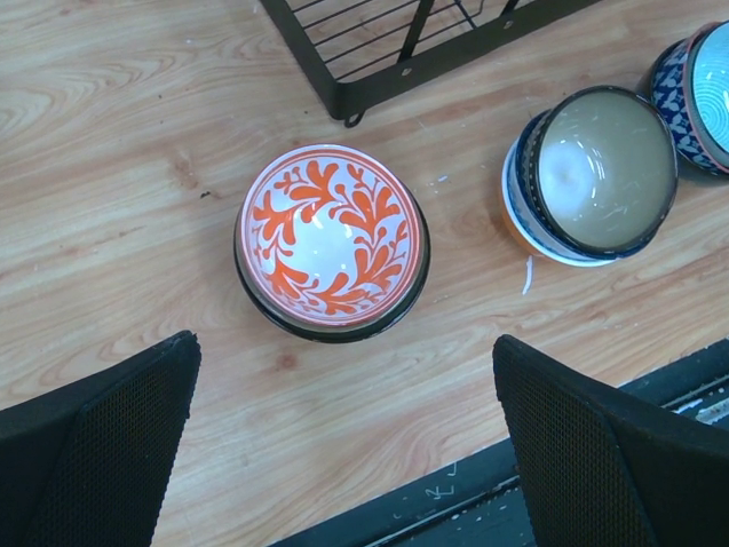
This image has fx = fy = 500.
Tell me how far it is between the point at <165, 456> and the point at <518, 118>.
(1) 23.5 cm
(2) 41.5 cm
Answer: 2
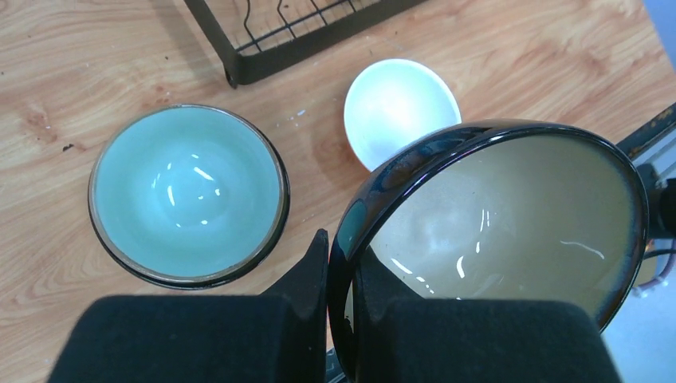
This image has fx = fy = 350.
Tell me how far it is between the point at <211, 222> and the point at <568, 88>.
(1) 47.7 cm
(2) 23.7 cm
Answer: 1
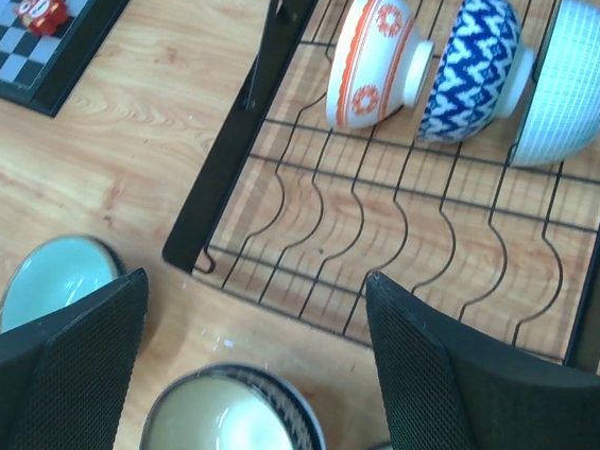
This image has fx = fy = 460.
Tell me how far it is between the point at <503, 170> and the point at <548, 249>.
(1) 4.2 cm
(2) 2.7 cm
(3) 6.6 cm
(4) 1.7 cm
Answer: 3
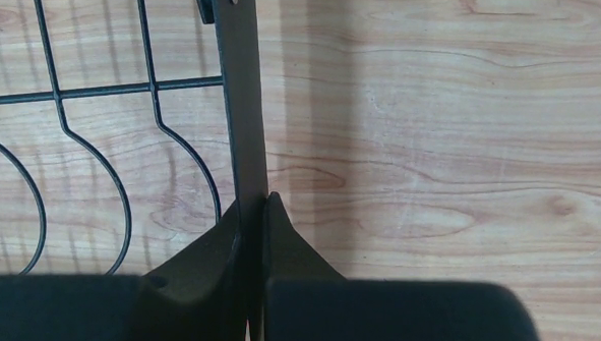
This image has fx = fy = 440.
Tell me how far it is between the point at <563, 235> and the point at <582, 90>.
(1) 11.8 cm
(2) 5.5 cm
Answer: 2
